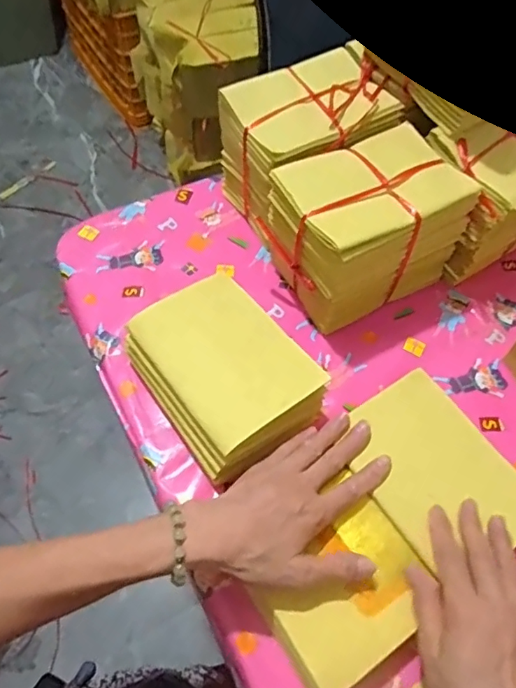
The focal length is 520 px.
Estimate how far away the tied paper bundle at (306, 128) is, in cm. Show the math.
Edge pixels: (230, 202), (386, 90)
True size ≈ 22.3 cm
Size in pixels = √((386 - 230)² + (202 - 90)²) = 192 px
Distance = focal length × true size / size in pixels = 520 × 22.3 / 192 = 60.4 cm
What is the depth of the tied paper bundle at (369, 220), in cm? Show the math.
Edge pixels: (278, 272), (471, 178)
True size ≈ 22.9 cm
Size in pixels = √((471 - 278)² + (272 - 178)²) = 215 px
Distance = focal length × true size / size in pixels = 520 × 22.9 / 215 = 55.4 cm
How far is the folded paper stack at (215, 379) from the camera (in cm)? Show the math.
Edge pixels: (166, 296), (277, 447)
True size ≈ 17.9 cm
Size in pixels = √((277 - 166)² + (447 - 296)²) = 187 px
Distance = focal length × true size / size in pixels = 520 × 17.9 / 187 = 49.8 cm
